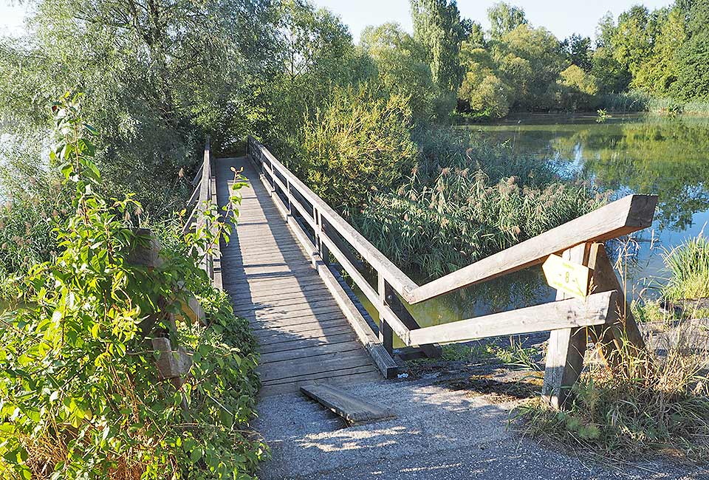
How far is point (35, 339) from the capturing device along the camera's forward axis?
156 cm

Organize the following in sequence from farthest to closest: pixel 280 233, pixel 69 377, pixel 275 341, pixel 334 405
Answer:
pixel 280 233, pixel 275 341, pixel 334 405, pixel 69 377

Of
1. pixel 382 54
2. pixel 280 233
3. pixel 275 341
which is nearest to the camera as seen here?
pixel 275 341

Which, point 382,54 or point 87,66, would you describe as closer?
point 87,66

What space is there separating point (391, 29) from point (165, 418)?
24396mm

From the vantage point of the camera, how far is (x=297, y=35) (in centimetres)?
1783

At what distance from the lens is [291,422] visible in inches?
113

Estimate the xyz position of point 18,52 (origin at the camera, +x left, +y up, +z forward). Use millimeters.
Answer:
(7893, 4402, 11688)

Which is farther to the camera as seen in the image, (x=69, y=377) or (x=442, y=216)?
(x=442, y=216)

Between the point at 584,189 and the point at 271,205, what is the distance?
6.66m

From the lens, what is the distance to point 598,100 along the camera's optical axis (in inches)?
1718

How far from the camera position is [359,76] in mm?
14969

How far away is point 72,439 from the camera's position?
1.70m

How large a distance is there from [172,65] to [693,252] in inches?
496

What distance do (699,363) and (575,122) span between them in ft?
121

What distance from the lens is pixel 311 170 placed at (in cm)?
1109

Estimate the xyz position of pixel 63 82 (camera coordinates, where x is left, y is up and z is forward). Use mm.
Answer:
(6732, 3643, 11484)

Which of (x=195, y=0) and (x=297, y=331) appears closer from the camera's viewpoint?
(x=297, y=331)

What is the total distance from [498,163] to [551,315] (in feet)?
36.9

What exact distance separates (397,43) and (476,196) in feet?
50.7

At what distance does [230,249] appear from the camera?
23.2ft

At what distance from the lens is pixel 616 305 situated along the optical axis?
2.09 metres

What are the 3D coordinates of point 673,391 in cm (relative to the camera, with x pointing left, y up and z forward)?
(-147, -69, 228)
